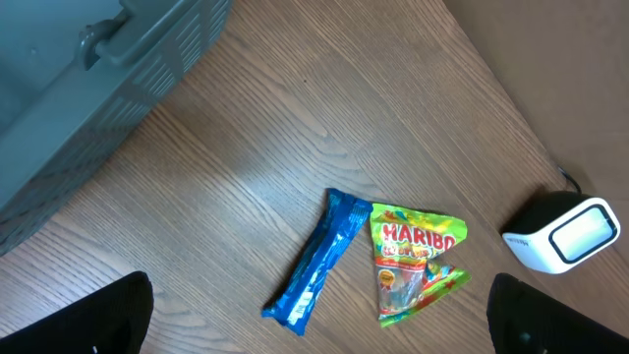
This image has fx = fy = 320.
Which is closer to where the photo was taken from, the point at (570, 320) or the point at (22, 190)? point at (570, 320)
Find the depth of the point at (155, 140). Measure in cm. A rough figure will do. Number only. 37
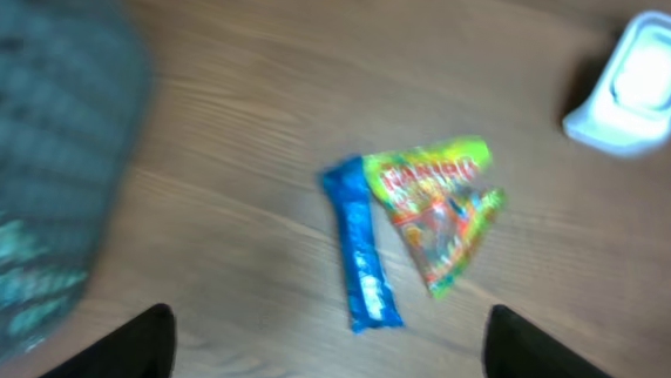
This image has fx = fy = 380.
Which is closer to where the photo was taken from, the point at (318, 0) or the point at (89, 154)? point at (89, 154)
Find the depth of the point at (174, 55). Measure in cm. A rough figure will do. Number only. 47
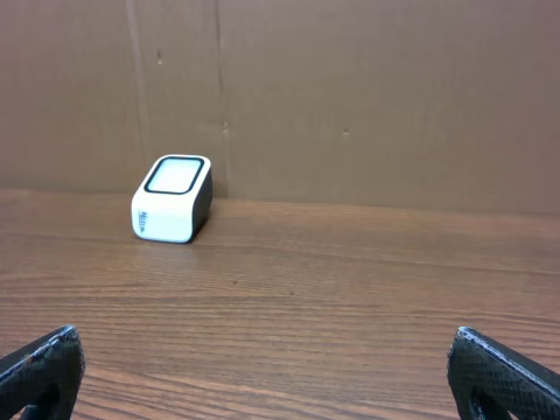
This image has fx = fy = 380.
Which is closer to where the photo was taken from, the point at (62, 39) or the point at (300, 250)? point at (300, 250)
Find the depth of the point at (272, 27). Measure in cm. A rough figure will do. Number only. 54
